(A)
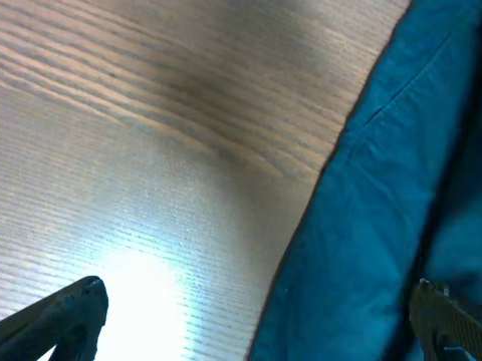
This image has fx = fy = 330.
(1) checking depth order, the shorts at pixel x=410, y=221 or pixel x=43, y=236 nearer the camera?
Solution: pixel x=43, y=236
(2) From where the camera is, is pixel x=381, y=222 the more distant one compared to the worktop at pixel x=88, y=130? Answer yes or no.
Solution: yes
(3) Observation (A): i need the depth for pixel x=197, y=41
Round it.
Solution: 27 centimetres
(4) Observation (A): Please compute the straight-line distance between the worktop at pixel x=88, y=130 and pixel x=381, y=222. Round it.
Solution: 26 centimetres
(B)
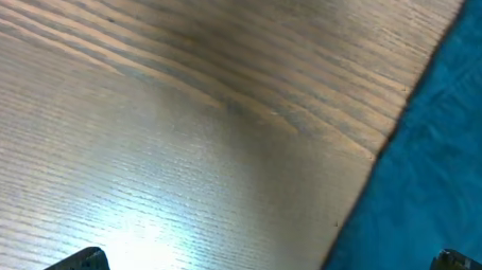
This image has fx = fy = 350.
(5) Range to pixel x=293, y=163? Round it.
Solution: 27 centimetres
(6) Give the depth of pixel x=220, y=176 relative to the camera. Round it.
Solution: 26 centimetres
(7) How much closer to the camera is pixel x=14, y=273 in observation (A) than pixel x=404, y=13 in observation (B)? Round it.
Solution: 4 centimetres
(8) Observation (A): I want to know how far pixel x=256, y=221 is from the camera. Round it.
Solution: 28 centimetres
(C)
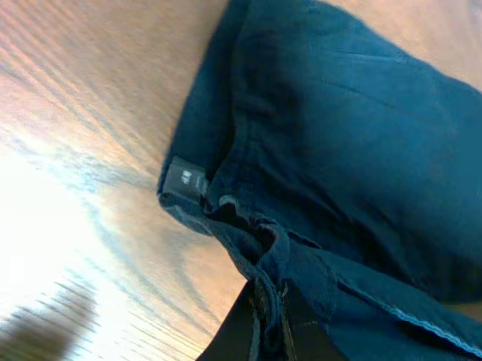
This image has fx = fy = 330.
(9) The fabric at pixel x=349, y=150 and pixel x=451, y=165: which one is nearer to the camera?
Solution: the fabric at pixel x=349, y=150
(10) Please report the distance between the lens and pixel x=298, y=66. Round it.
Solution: 31 centimetres
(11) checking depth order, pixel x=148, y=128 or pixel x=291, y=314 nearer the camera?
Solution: pixel x=291, y=314
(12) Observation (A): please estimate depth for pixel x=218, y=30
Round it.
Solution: 27 centimetres
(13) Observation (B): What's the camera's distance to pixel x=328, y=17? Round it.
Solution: 28 centimetres
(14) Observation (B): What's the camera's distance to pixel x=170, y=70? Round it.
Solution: 26 centimetres
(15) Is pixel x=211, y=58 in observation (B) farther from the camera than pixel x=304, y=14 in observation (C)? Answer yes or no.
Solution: no
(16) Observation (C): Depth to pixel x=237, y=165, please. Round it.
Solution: 29 centimetres
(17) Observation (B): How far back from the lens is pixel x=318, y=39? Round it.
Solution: 27 centimetres
